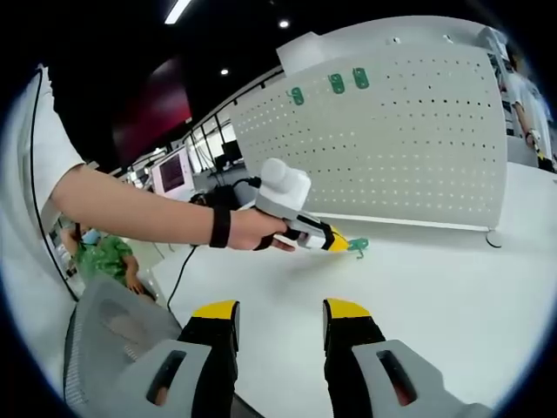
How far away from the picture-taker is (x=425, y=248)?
0.26m

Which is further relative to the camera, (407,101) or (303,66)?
(303,66)

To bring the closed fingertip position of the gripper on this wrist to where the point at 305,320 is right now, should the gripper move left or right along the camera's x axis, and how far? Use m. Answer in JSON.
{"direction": "right", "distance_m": 0.023}

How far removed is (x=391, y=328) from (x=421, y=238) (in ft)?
0.68

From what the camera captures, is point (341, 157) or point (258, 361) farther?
point (341, 157)

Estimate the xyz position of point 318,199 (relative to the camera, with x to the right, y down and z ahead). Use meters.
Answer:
(0.098, -0.041, 0.474)

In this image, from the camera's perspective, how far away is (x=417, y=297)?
18.9cm

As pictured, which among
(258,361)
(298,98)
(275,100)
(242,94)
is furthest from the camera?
(242,94)

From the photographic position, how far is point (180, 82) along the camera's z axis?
50.9 centimetres

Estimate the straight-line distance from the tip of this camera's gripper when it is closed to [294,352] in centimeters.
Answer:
13.1

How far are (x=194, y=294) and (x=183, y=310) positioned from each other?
4.6 cm

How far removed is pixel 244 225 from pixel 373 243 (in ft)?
0.82

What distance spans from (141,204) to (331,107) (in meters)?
0.38

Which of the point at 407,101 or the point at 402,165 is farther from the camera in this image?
the point at 402,165

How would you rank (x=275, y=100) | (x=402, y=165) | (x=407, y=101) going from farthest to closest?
(x=275, y=100) > (x=402, y=165) > (x=407, y=101)

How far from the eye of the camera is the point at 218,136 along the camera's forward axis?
4.95m

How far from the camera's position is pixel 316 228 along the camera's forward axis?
0.29m

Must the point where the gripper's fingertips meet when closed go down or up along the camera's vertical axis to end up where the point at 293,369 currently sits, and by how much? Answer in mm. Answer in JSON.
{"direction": "down", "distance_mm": 129}

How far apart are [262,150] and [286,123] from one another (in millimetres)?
125

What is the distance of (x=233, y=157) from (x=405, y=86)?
2902mm

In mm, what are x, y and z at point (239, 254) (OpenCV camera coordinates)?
(-103, 96, 439)

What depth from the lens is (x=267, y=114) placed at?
0.43 m

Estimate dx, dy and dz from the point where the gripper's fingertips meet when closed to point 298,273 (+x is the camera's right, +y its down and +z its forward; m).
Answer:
(0.019, 0.050, 0.198)

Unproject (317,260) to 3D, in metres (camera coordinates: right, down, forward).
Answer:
(0.068, 0.086, 0.340)

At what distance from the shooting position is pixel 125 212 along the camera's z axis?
18.2cm

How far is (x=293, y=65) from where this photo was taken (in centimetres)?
214.8

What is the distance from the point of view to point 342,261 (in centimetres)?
31.5
